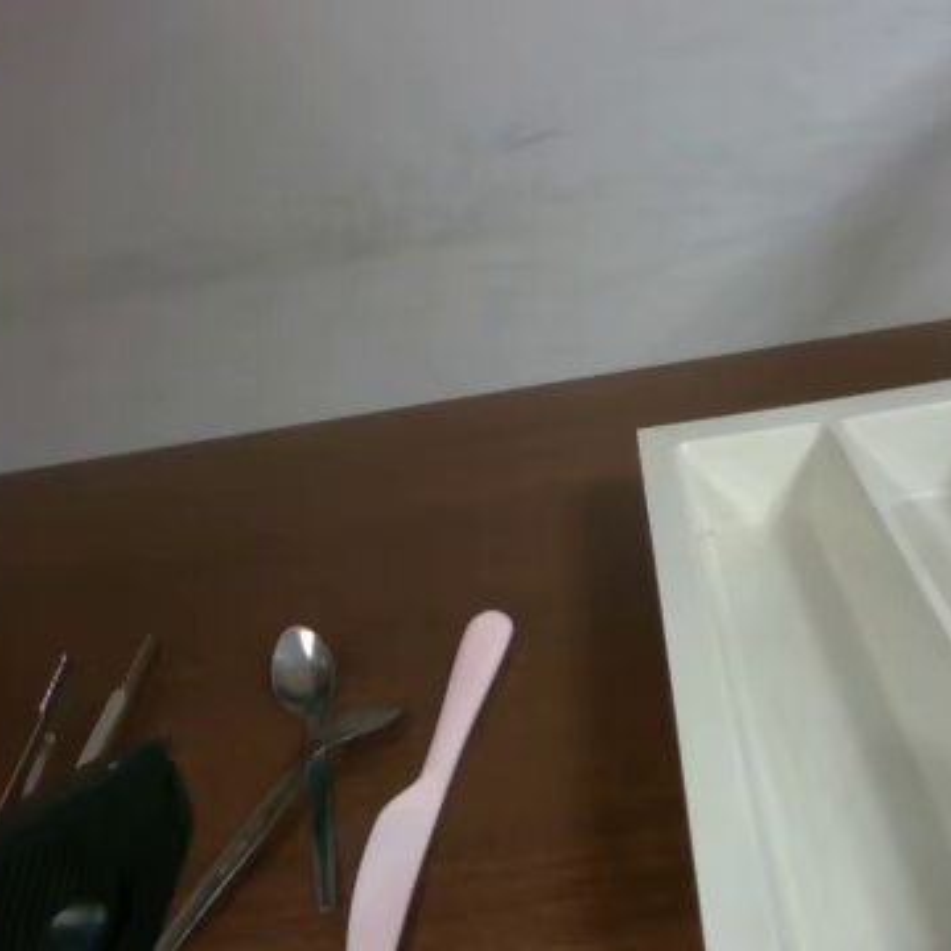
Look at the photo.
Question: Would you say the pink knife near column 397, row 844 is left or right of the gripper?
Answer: Left.

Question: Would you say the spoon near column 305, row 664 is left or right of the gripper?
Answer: Left.

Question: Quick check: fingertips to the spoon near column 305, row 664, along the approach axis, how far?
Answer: 22.5 cm.

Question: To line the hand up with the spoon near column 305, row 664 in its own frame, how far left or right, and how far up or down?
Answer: Left 12.6 cm, then down 16.2 cm.

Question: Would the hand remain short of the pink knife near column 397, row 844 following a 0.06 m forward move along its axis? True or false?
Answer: True.

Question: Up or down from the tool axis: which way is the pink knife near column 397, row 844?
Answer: Down.

